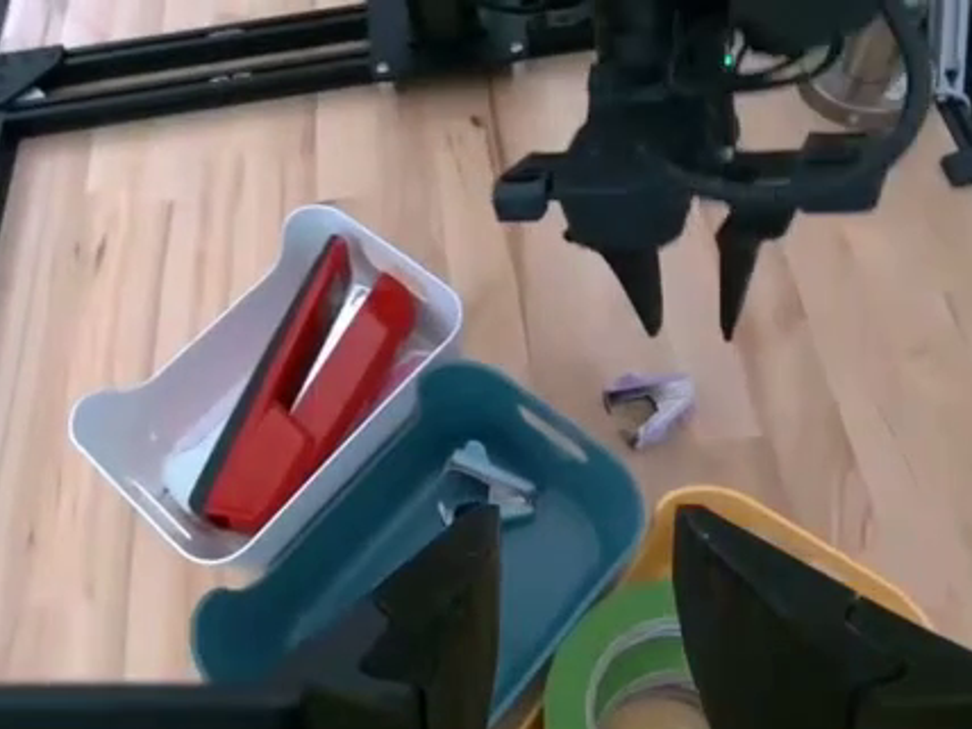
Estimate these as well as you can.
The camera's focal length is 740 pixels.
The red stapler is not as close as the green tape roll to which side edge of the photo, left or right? right
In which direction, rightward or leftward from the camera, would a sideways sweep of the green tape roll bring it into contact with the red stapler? leftward
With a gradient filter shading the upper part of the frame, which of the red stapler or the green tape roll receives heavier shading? the red stapler
